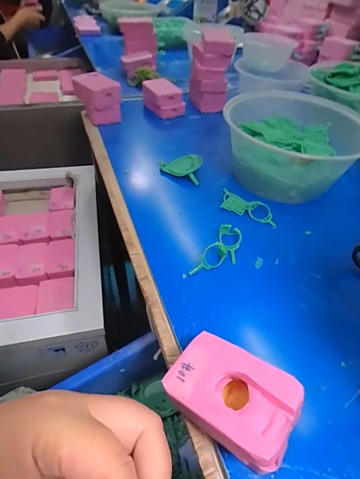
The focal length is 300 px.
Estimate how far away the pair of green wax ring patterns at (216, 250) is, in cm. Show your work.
Edge pixels: (226, 224), (191, 276)
Real size ≈ 5.9 cm
Apparent size = √((226 − 191)² + (276 − 224)²) = 63 px
Depth = focal length × real size / apparent size = 300 × 5.9 / 63 = 28.1 cm
